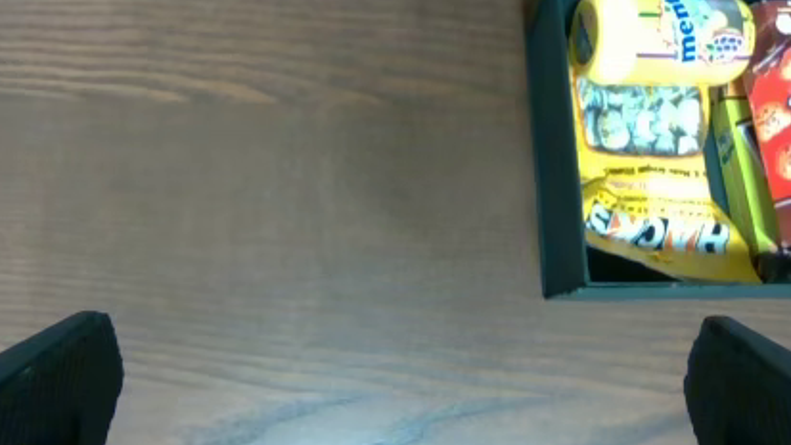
> What's the forward offset of the container at <546, 129> from the fingertips along the tool axis?
a. 9cm b. 16cm c. 5cm d. 27cm
d.
> Sideways adjustment for the container at <546, 129>?
a. right by 9cm b. left by 9cm
a.
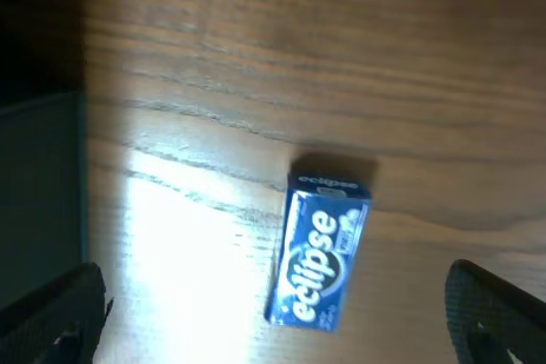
> What's the forward offset of the pack at <323, 255> from the fingertips along the tool axis?
a. 2cm b. 1cm c. 7cm d. 4cm
c.
